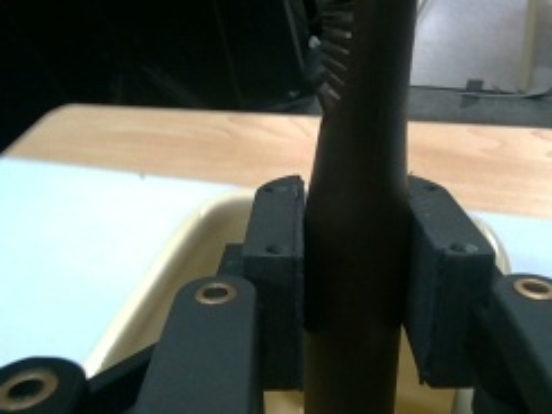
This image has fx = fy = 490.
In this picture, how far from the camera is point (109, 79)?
~137 centimeters

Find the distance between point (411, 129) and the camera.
~35 centimeters

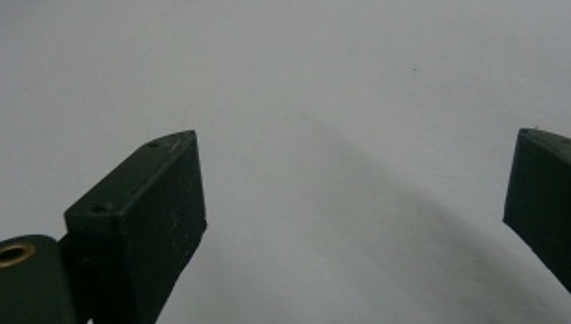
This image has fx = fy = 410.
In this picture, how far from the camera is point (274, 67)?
~18 centimeters

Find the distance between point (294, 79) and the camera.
~18 centimeters

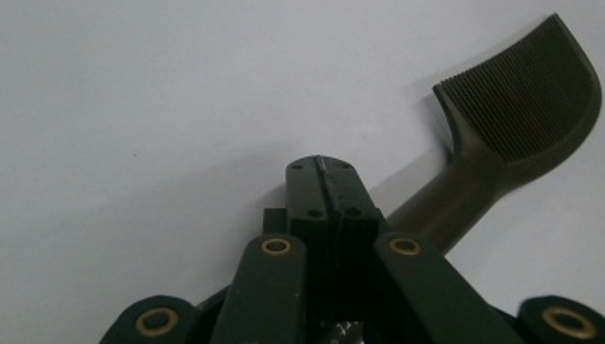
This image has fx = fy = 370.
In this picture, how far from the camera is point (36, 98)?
~9 centimeters

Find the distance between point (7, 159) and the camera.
~8 centimeters

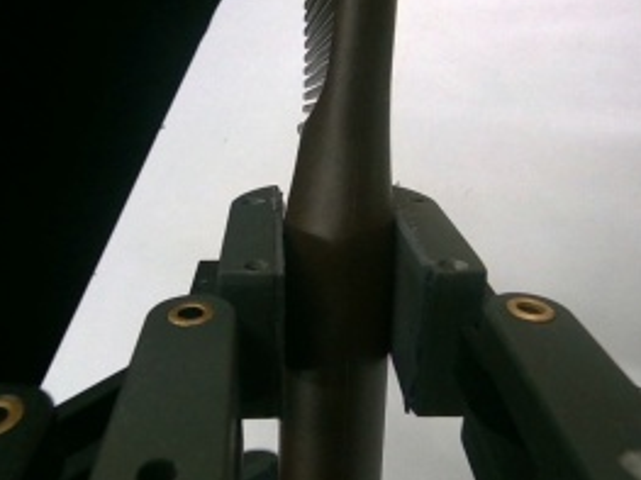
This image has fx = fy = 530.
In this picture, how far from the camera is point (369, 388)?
~10 centimeters

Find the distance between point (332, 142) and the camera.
~9 centimeters

